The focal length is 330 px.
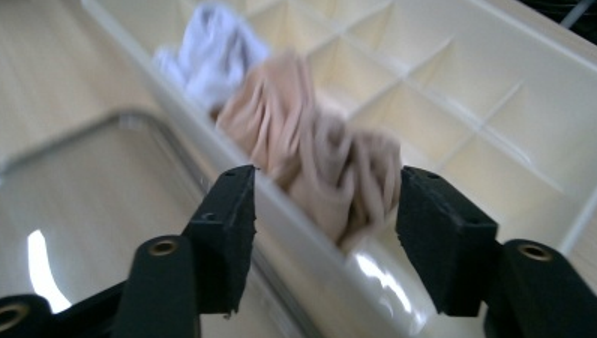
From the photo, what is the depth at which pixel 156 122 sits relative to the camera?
244 mm

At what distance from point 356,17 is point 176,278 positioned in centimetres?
28.3

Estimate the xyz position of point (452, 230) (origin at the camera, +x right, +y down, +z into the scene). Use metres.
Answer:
(0.034, 0.014, 0.073)

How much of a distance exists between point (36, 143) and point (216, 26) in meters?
0.16

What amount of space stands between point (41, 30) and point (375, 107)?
1.002ft

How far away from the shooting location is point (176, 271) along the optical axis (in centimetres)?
6.0

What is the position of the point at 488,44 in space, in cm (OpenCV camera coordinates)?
(13.0, -8.5, 22.2)

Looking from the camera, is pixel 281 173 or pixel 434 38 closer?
pixel 281 173

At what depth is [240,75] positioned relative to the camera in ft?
0.59

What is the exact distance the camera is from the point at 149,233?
20.2 cm

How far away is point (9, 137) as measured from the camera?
0.23 metres

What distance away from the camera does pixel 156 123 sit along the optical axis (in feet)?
0.80

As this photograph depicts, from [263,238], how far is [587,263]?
209mm

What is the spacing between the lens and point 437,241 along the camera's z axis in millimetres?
79

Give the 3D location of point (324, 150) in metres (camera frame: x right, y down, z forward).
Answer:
(0.012, -0.008, 0.152)

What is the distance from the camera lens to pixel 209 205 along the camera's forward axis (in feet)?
0.25

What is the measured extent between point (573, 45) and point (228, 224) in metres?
0.40

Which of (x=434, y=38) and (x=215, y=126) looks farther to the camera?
(x=434, y=38)

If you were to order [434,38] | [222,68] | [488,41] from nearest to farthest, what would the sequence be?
[222,68] < [488,41] < [434,38]

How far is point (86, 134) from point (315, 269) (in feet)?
0.63

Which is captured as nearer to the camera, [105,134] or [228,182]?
[228,182]

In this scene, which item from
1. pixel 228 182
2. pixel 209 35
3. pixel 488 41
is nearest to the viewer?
pixel 228 182

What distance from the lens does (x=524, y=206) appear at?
0.20 metres
